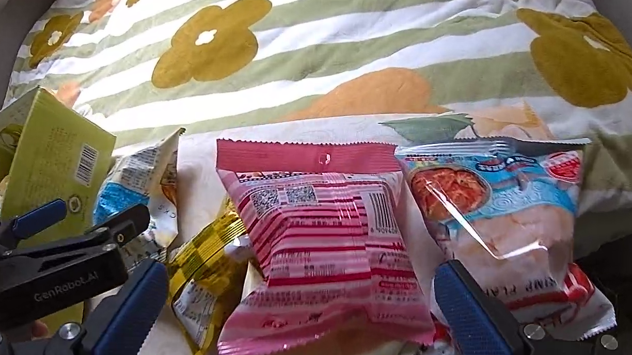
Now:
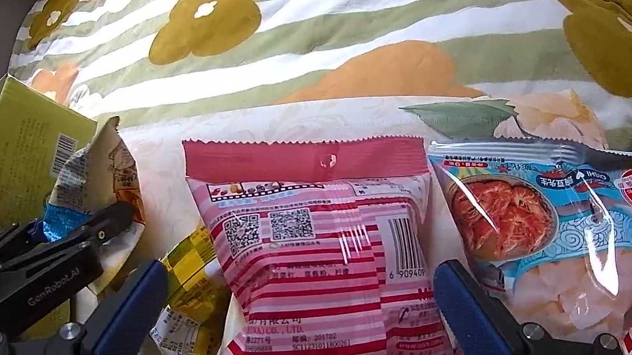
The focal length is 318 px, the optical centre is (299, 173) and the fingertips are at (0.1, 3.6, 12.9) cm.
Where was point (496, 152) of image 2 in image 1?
[446, 150]
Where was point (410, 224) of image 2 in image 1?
[385, 197]
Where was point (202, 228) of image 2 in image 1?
[224, 214]
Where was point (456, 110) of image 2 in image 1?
[424, 122]
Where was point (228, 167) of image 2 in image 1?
[251, 160]
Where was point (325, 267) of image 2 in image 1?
[326, 220]
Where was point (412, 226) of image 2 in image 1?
[387, 199]
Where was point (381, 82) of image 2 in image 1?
[366, 104]
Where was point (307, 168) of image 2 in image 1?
[309, 163]
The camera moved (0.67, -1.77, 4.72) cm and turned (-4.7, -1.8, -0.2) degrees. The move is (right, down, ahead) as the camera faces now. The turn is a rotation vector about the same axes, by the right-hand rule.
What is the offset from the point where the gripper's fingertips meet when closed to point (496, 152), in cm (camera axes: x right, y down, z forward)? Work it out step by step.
In image 1: (446, 150)
Lens distortion: too large to triangulate
Depth ~ 11.0 cm
Right of the camera ~ 8.0 cm
Down from the camera ~ -0.8 cm
From the fingertips = (right, down, depth) - fingertips = (8.0, -0.8, 11.0) - (0.1, 3.6, 12.9) = (7.9, -4.4, -1.9) cm
Would closing now pinch that exact spot? no
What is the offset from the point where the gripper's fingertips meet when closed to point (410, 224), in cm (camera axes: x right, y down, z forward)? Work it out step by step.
In image 1: (385, 197)
Lens distortion: small
With the camera's turn undone = (385, 197) rotated by (4.7, 1.8, 0.2) degrees = (396, 171)
Disparity in y = 171 - 224 = -53 px
Pixels from centre = 171 - 173 = -2 px
Depth = (focal length * move down - pixels from centre * move ahead) / disparity = (318 * (-1.77) - (-2) * 4.72) / (-53) = (-562.86 - (-9.44)) / (-53) = -553.42 / (-53) = 10.4 cm
Right of the camera ~ 3.9 cm
Down from the camera ~ 1.8 cm
From the fingertips = (right, down, depth) - fingertips = (3.9, 1.8, 10.4) - (0.1, 3.6, 12.9) = (3.8, -1.8, -2.5) cm
Would closing now pinch that exact spot? no
